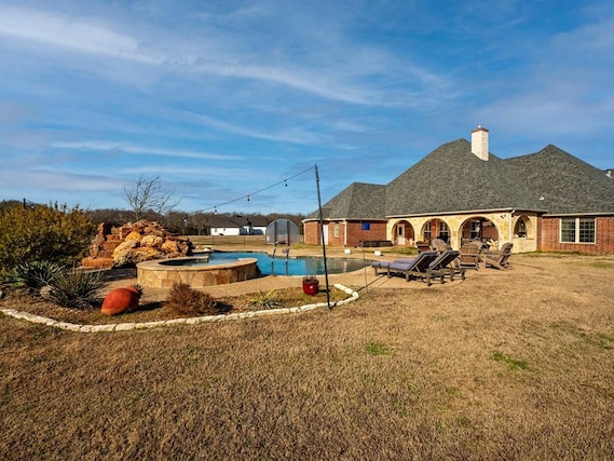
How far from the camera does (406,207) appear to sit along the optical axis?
95.0ft

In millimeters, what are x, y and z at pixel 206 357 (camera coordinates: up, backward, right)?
(-1965, -5509, -1547)

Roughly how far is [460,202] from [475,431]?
2331 centimetres

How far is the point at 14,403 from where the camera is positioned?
4.12m

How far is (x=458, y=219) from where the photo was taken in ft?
80.8

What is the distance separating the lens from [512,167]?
29623mm

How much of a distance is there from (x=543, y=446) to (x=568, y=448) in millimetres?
210

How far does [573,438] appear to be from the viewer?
3.51 meters

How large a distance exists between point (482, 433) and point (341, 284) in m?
8.28

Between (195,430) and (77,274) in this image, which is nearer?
(195,430)

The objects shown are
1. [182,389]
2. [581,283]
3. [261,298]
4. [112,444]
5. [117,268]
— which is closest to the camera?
[112,444]

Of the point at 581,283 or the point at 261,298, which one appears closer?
the point at 261,298

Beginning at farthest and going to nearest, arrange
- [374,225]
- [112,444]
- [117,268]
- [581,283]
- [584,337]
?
1. [374,225]
2. [117,268]
3. [581,283]
4. [584,337]
5. [112,444]

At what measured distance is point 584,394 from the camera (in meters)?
4.37

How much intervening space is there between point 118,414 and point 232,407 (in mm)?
1228

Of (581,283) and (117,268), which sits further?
(117,268)

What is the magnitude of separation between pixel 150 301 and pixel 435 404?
25.2ft

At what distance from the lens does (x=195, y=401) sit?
13.8 feet

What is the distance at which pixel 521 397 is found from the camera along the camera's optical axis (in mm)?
4312

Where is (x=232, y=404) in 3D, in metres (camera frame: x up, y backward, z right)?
(-2.02, -4.15, -0.87)

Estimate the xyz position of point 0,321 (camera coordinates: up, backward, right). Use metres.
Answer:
(-1.89, -7.42, -6.37)

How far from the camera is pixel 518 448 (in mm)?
3395

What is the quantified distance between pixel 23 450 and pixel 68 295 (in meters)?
6.27
